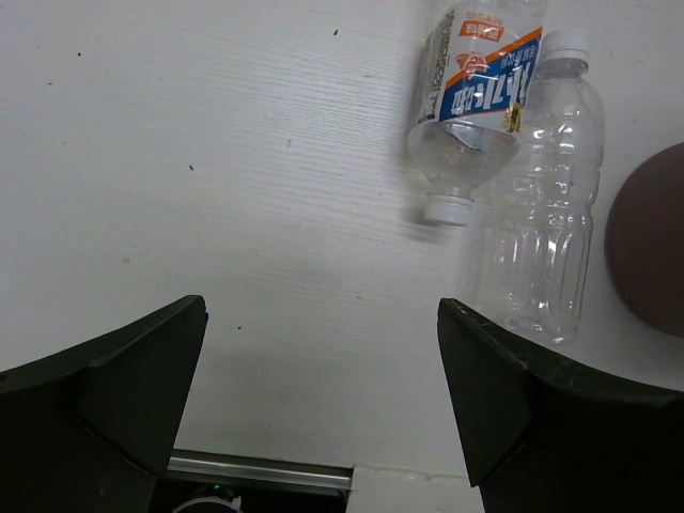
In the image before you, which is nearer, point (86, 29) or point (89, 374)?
point (89, 374)

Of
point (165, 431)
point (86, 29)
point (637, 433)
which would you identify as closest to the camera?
point (637, 433)

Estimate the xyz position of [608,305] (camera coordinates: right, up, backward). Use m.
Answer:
(0.222, -0.036, -0.335)

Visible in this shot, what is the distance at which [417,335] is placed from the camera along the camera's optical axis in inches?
12.70

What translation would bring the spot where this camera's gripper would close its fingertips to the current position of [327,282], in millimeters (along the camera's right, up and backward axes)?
(1, 0, -164)

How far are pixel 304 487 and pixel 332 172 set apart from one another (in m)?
0.240

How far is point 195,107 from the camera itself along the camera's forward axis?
0.967ft

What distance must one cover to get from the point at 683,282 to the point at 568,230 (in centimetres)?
8.4

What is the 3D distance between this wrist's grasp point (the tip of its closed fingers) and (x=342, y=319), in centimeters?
17.0

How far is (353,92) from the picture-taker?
0.304m

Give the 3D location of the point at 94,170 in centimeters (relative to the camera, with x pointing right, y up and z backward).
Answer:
(-16.8, 6.3, -29.2)

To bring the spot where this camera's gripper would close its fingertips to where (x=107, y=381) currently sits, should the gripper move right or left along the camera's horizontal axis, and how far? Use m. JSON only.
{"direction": "left", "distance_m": 0.043}

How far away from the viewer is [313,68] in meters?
0.300

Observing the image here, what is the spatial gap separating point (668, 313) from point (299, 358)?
26.9cm

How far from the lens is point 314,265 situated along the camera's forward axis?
1.021 ft

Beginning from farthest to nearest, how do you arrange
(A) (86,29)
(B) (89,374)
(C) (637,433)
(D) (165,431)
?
(A) (86,29) > (D) (165,431) > (B) (89,374) > (C) (637,433)

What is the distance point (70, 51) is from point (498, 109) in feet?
0.940

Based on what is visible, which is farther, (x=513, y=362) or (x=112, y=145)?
(x=112, y=145)

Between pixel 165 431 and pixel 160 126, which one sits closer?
pixel 165 431

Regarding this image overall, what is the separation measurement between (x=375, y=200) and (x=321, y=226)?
4.5cm

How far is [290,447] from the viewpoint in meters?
0.321

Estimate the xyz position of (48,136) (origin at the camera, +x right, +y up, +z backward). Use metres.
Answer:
(-0.198, 0.086, -0.287)

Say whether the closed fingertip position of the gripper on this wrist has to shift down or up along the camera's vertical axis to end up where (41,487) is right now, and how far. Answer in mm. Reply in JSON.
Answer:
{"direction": "down", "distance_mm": 22}

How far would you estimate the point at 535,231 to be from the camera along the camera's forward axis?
26.9 cm

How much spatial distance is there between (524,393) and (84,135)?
1.040ft

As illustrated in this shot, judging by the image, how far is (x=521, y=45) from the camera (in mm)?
248

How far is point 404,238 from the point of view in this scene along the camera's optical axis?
12.43 inches
